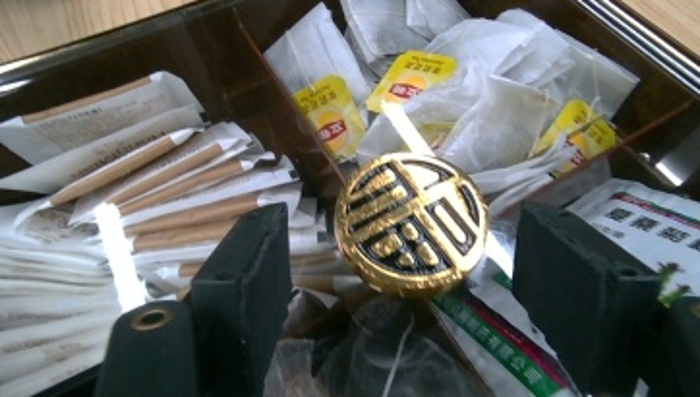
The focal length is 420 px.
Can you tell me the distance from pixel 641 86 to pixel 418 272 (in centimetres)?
13.7

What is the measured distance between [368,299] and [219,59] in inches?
4.82

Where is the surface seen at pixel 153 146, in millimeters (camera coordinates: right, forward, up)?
(-70, 154, 19)

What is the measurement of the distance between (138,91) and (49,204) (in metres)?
0.049

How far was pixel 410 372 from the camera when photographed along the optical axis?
10.0 cm

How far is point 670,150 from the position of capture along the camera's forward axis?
157 mm

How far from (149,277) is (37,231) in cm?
5.4

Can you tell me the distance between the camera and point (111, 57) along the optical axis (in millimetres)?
156

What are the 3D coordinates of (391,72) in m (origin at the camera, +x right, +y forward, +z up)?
(0.017, 0.168, 0.050)

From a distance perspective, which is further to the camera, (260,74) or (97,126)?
(260,74)

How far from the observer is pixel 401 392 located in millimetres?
96

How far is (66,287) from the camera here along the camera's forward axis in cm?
11.7

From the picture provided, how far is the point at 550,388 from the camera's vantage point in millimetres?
104

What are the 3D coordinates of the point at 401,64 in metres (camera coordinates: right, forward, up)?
(0.021, 0.168, 0.054)

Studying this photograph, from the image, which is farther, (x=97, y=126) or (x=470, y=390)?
(x=97, y=126)

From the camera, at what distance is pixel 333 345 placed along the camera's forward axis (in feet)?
0.357

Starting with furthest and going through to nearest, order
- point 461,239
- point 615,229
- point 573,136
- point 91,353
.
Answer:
point 573,136 → point 615,229 → point 91,353 → point 461,239

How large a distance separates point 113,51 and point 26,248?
0.074 metres

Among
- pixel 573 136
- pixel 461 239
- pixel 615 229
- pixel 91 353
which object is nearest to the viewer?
pixel 461 239

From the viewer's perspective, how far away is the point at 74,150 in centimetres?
14.7

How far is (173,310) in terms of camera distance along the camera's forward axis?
0.067 metres

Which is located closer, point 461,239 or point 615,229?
point 461,239

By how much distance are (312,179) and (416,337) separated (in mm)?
68
